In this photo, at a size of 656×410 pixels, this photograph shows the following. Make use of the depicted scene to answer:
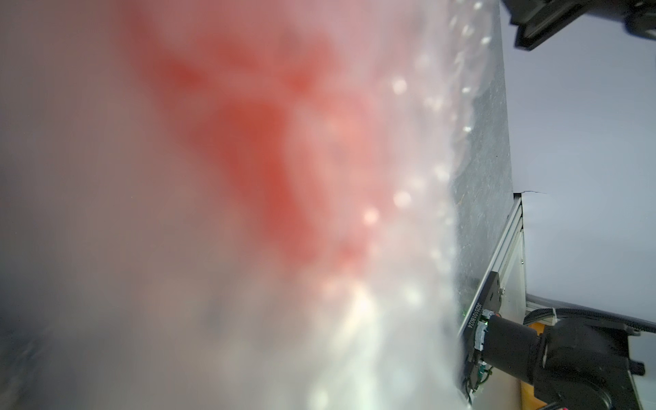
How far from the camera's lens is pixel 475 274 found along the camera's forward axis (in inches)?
12.75

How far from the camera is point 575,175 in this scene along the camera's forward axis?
1.354 feet

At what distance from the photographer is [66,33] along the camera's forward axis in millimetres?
71

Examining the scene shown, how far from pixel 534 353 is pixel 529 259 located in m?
0.376

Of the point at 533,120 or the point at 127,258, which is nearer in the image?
the point at 127,258

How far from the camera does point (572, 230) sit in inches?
18.27

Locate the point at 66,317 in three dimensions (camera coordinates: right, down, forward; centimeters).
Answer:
(-8.4, 3.5, 7.3)

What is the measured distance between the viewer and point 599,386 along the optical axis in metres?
0.207

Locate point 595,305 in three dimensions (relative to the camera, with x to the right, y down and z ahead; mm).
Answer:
(592, 217, 510)

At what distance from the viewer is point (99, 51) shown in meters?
0.076

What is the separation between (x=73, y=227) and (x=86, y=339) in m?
0.035

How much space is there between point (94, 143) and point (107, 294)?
0.048 metres

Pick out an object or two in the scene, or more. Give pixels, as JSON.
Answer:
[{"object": "red glass", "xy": [270, 160]}]

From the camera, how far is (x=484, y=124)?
327mm

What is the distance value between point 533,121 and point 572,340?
0.333 metres

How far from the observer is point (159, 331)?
0.089 m

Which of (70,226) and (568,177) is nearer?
(70,226)

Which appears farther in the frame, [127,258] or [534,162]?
[534,162]
